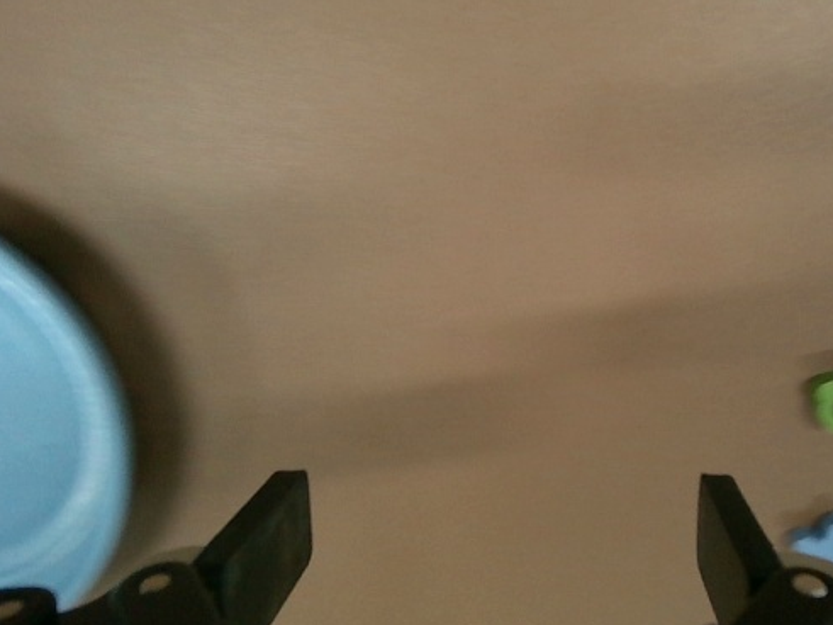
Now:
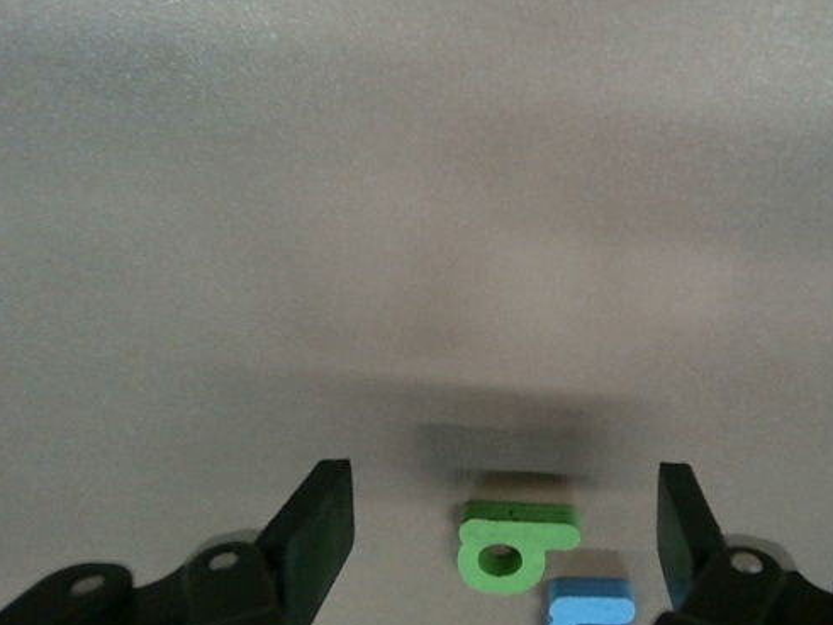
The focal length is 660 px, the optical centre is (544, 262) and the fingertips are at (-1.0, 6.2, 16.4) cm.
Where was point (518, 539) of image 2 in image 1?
out of view
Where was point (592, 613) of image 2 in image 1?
out of view
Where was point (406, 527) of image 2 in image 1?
[765, 409]
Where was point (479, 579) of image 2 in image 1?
out of view
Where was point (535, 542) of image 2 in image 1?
out of view
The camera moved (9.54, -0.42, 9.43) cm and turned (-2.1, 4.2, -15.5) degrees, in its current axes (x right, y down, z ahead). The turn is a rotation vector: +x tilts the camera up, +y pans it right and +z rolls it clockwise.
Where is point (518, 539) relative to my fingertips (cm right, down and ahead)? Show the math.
In image 1: out of view, so can't triangulate
Depth ≈ 17.5 cm
Right of the camera = (x - centre x) * depth / focal length = (518 - 544) * 17.5 / 660 = -0.7 cm
Down from the camera = (y - centre y) * depth / focal length = (539 - 262) * 17.5 / 660 = 7.3 cm
Offset = (right, down, depth) - fingertips = (-0.7, 7.3, 17.5) - (-1.0, 6.2, 16.4) = (0.3, 1.1, 1.1) cm
Is that point where the fingertips would close? maybe
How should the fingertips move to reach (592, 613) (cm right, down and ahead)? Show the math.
In image 1: out of view, so can't triangulate
Depth ≈ 18.2 cm
Right of the camera = (x - centre x) * depth / focal length = (592 - 544) * 18.2 / 660 = 1.3 cm
Down from the camera = (y - centre y) * depth / focal length = (613 - 262) * 18.2 / 660 = 9.7 cm
Offset = (right, down, depth) - fingertips = (1.3, 9.7, 18.2) - (-1.0, 6.2, 16.4) = (2.3, 3.5, 1.8) cm
Is that point where the fingertips would close? no
